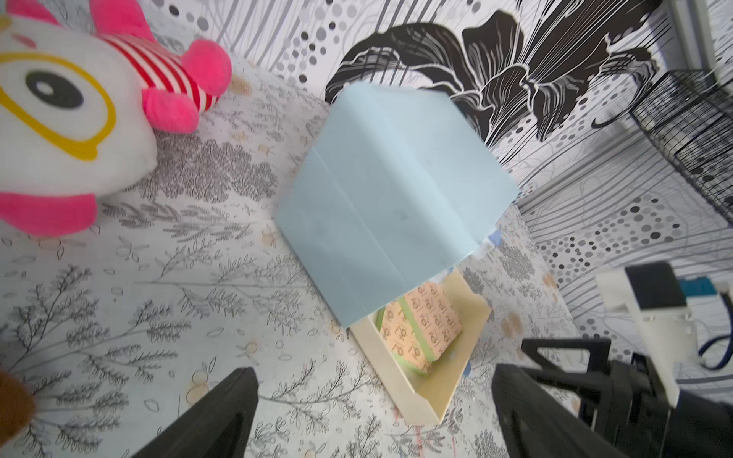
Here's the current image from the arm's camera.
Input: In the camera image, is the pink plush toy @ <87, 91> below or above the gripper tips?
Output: above
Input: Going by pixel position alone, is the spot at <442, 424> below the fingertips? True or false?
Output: true
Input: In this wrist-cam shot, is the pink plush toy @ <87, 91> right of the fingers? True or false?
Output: false
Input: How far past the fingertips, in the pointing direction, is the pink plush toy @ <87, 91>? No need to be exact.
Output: 5 inches
